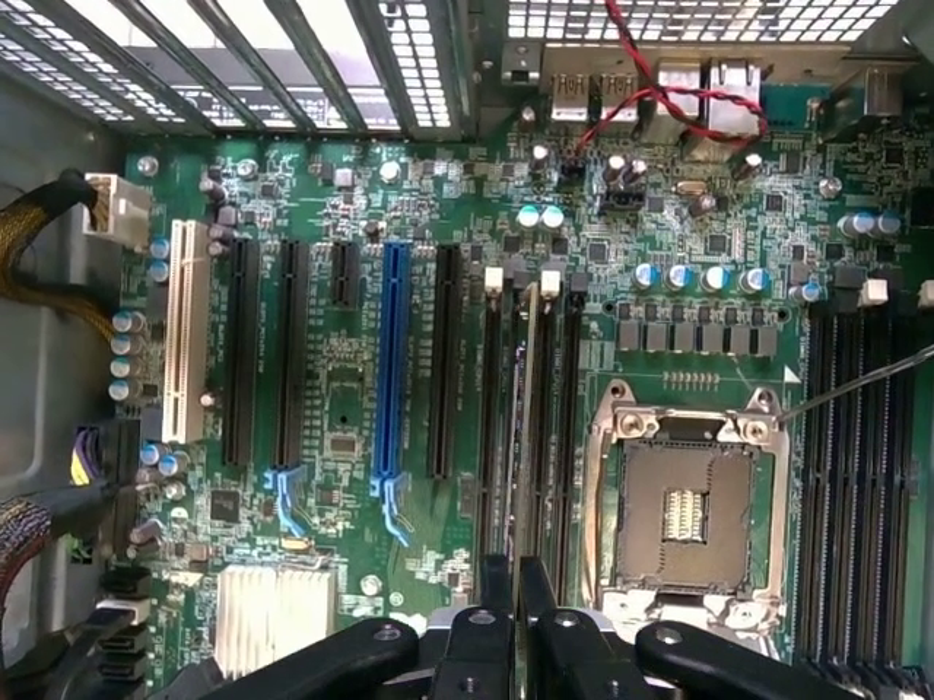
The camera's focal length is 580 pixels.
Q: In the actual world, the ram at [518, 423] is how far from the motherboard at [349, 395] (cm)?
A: Roughly 6.8 cm.
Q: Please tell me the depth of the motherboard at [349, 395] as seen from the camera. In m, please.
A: Maybe 0.231 m.
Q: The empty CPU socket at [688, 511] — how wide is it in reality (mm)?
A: 48 mm or so.
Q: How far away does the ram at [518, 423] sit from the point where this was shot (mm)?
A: 223 mm from the camera.
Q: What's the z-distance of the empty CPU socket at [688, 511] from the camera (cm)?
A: 22.2 cm or so.
